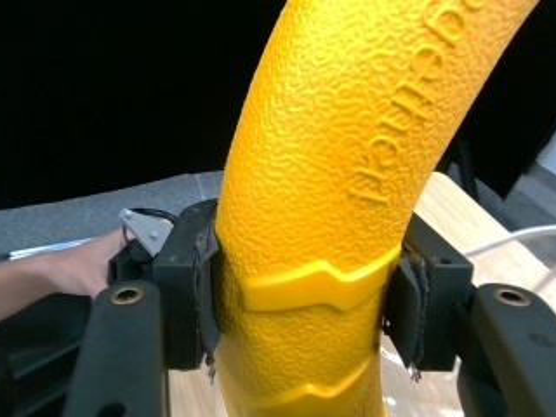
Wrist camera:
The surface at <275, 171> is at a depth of 7 centimeters.
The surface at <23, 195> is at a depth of 123 centimeters.
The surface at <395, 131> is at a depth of 6 centimeters.
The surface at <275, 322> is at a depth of 8 centimeters.
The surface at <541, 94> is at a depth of 122 centimeters.
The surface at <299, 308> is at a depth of 7 centimeters.
